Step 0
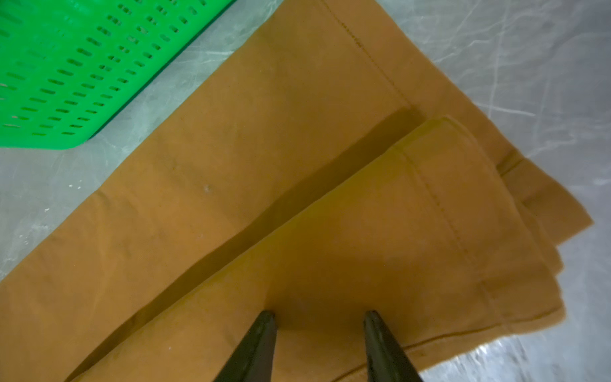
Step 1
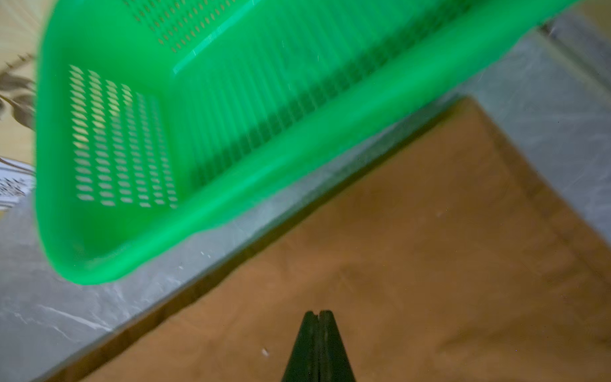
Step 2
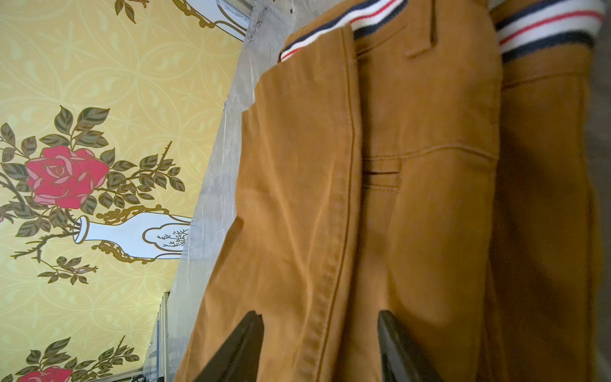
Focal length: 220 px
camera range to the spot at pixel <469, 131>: 8.3 centimetres
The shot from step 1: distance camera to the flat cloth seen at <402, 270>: 16.0 centimetres
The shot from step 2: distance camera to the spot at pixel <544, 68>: 7.9 centimetres
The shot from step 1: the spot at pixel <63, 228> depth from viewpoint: 15.4 centimetres
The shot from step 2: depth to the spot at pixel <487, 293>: 8.5 centimetres
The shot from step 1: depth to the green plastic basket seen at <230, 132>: 23.0 centimetres
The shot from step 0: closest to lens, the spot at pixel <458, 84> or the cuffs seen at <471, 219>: the cuffs seen at <471, 219>
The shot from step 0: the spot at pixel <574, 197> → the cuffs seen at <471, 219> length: 6.3 centimetres
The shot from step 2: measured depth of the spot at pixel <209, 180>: 48.8 centimetres
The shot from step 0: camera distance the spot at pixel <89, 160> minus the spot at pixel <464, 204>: 9.3 centimetres
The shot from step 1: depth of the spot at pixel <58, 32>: 20.7 centimetres
